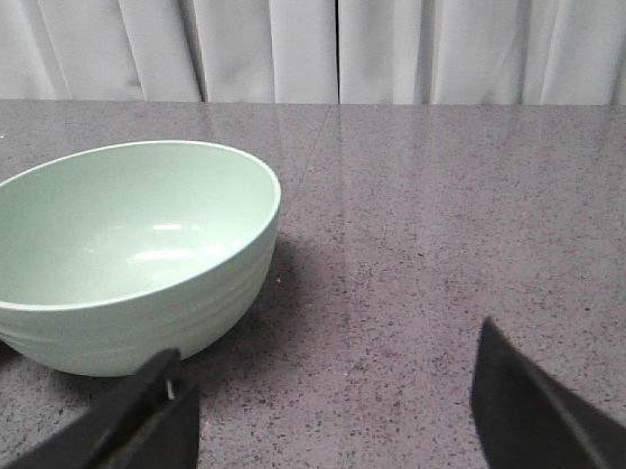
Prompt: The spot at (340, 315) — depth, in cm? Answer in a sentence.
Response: The spot at (340, 315) has a depth from the camera of 39.2cm.

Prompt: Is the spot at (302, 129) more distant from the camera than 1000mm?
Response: no

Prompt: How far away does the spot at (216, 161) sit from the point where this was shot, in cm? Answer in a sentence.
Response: Along the camera's viewing axis, the spot at (216, 161) is 41.3cm out.

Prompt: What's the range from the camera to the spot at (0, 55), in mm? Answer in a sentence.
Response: In camera coordinates, the spot at (0, 55) has a depth of 805mm.

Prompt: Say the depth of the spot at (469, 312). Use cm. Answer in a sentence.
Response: The depth of the spot at (469, 312) is 38.8cm.

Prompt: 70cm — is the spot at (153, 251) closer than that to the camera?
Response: yes

